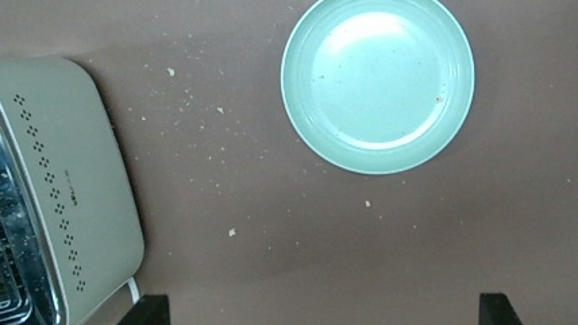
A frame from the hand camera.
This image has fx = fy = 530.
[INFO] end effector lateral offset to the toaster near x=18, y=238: 24 centimeters left
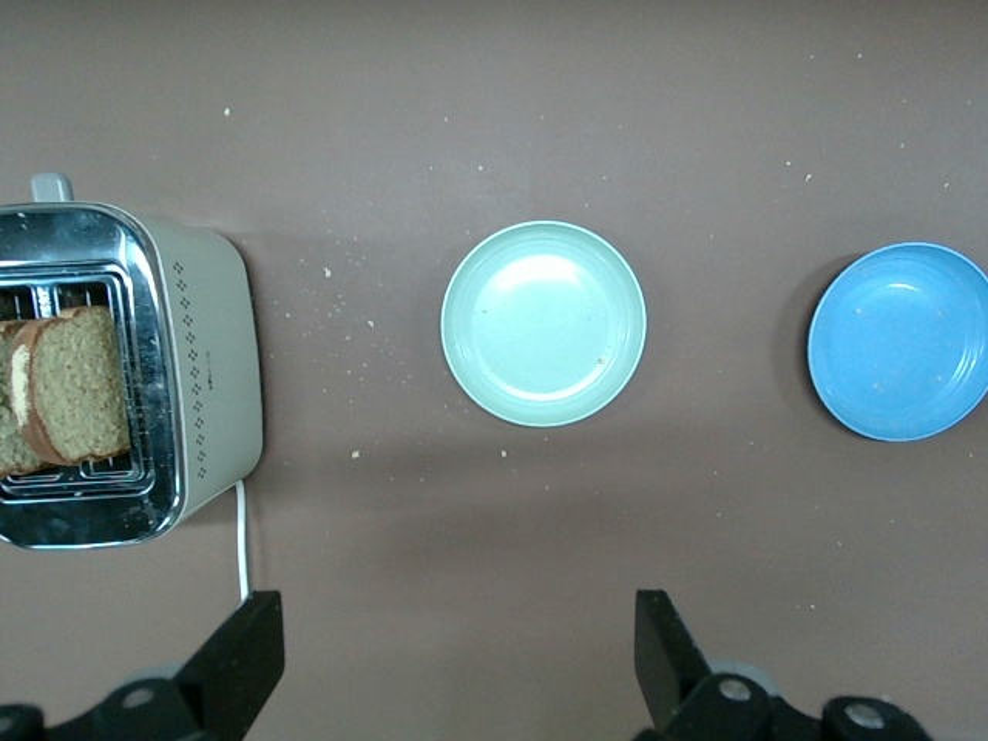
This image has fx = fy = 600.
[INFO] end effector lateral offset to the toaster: 22 centimeters left
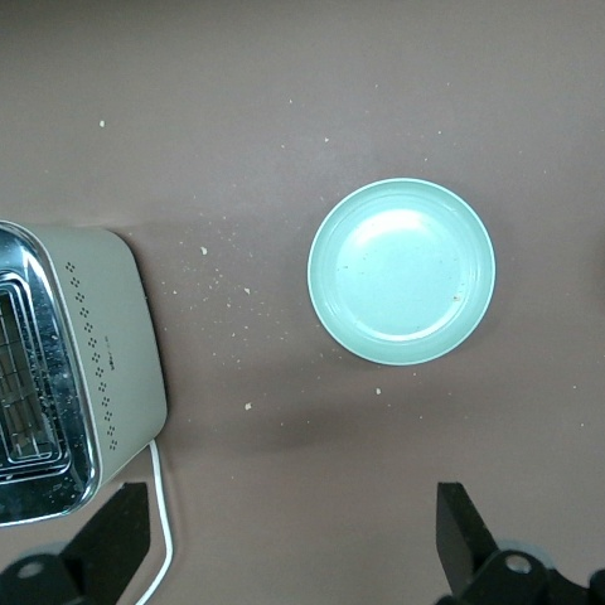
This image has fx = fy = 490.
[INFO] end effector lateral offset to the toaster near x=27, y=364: 24 centimeters left
